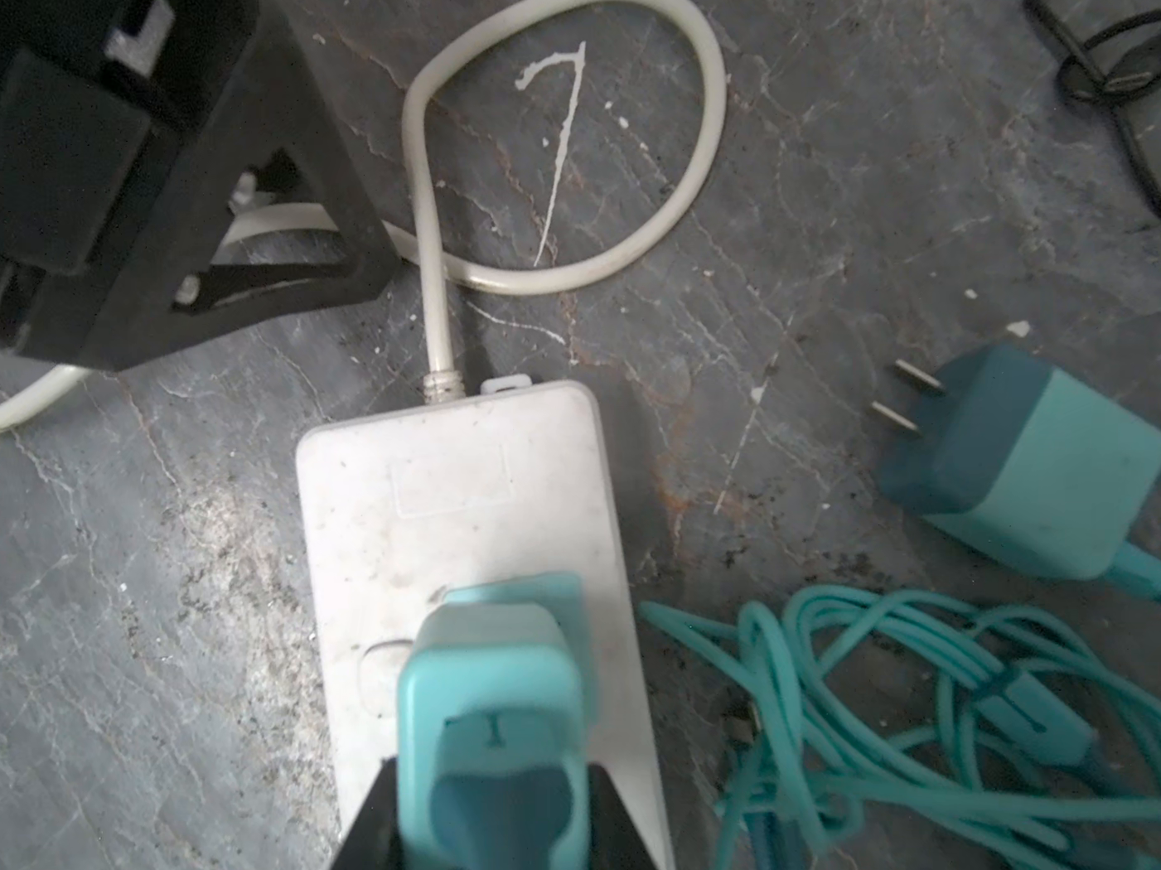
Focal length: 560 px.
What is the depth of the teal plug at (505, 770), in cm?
7.1
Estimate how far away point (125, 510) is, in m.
0.173
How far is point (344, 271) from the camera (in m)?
0.146
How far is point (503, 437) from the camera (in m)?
0.140
